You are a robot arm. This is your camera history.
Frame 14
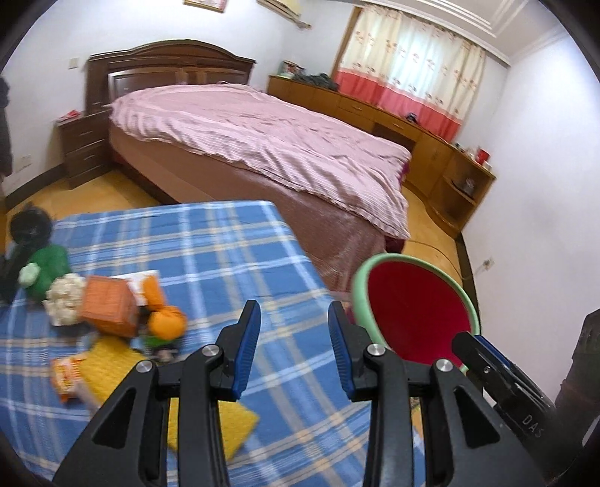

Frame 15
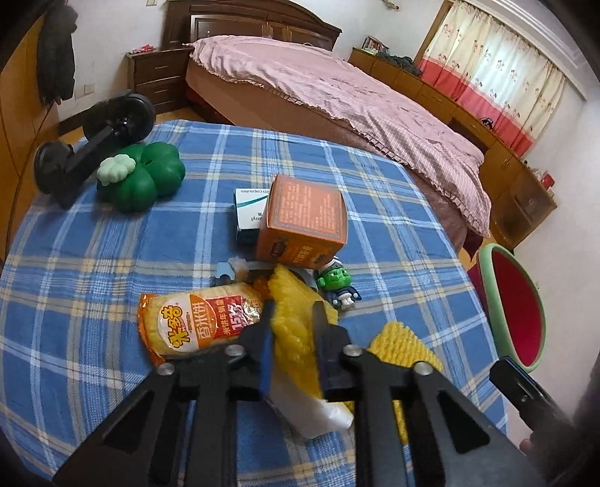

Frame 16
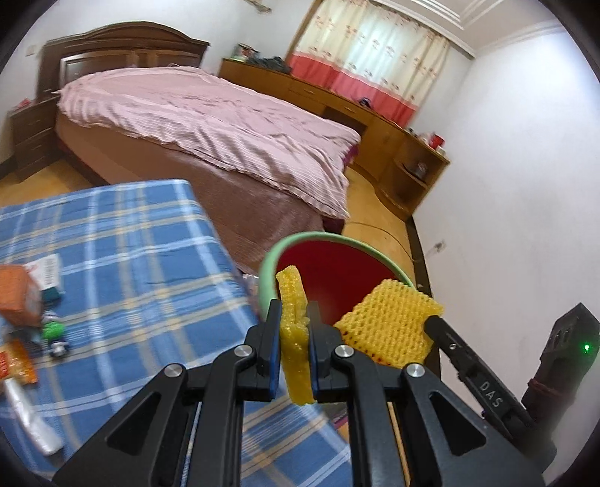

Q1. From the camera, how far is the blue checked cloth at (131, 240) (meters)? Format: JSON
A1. {"result_m": 0.237}

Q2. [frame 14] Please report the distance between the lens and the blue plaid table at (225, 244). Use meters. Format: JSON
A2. {"result_m": 0.329}

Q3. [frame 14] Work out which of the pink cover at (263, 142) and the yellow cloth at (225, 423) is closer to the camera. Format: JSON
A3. {"result": "yellow cloth"}

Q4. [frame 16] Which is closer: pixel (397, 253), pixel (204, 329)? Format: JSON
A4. {"result": "pixel (204, 329)"}

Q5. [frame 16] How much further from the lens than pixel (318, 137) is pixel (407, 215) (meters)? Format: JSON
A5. {"result_m": 1.068}

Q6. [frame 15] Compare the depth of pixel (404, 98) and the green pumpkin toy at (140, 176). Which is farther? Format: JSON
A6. {"result": "pixel (404, 98)"}

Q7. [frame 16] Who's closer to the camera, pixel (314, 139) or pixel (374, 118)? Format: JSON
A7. {"result": "pixel (314, 139)"}

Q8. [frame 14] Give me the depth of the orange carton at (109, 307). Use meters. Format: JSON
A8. {"result_m": 0.144}

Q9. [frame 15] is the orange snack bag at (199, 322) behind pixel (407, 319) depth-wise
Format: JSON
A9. {"result": false}

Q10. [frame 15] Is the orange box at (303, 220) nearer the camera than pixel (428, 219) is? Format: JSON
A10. {"result": true}

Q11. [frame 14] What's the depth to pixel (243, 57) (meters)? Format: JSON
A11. {"result_m": 2.056}

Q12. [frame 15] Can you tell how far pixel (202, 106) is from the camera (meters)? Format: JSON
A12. {"result_m": 1.237}

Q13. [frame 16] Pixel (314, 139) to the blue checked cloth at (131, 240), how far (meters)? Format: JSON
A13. {"result_m": 1.000}

